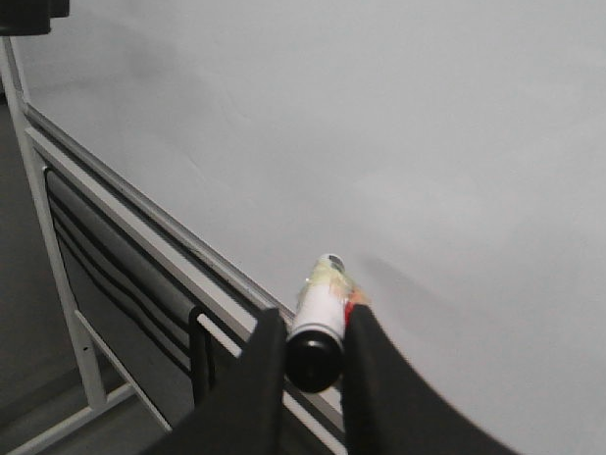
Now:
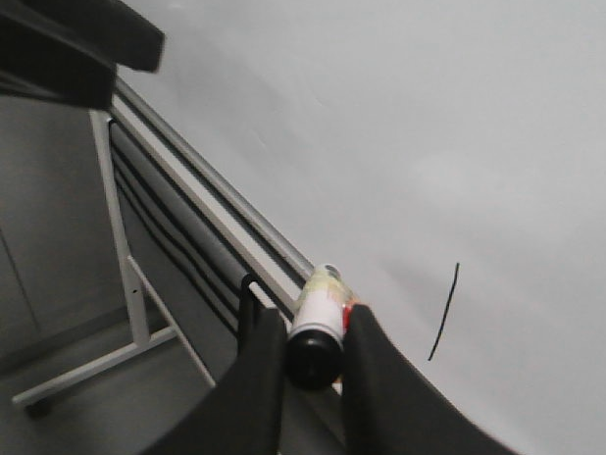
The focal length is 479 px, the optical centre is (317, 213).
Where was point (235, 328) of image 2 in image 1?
[188, 368]
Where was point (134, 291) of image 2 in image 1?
[85, 349]
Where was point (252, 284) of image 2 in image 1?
[200, 317]
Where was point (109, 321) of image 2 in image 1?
[60, 385]
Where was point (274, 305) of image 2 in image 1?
[225, 336]
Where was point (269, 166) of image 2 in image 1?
[203, 189]
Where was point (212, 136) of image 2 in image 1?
[146, 168]
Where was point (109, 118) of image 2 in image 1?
[44, 166]
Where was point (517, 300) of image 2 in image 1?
[443, 282]
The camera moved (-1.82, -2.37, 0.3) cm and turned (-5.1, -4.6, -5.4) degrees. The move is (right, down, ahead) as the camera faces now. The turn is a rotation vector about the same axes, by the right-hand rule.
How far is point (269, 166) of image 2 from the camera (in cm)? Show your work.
Match in image 1: (203, 189)
Lens distortion: small
With the camera's turn undone = (203, 189) rotated by (5.1, 4.6, 5.4) degrees = (247, 138)
Parallax in y = 138 - 166 = -28 px
Pixels from centre = 138 - 213 = -75 px
Depth = (focal length · move down - pixels from centre · move ahead) / parallax = (479 · (-2.37) - (-75) · 0.3) / (-28) = (-1135.23 - (-22.5)) / (-28) = -1112.73 / (-28) = 39.7 cm
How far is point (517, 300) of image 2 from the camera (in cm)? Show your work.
Match in image 1: (443, 282)
Lens distortion: small
With the camera's turn undone = (443, 282) rotated by (5.1, 4.6, 5.4) degrees = (478, 254)
Parallax in y = 254 - 300 = -46 px
Pixels from centre = 254 - 213 = 41 px
Depth = (focal length · move down - pixels from centre · move ahead) / parallax = (479 · (-2.37) - 41 · 0.3) / (-46) = (-1135.23 - 12.3) / (-46) = -1147.53 / (-46) = 24.9 cm
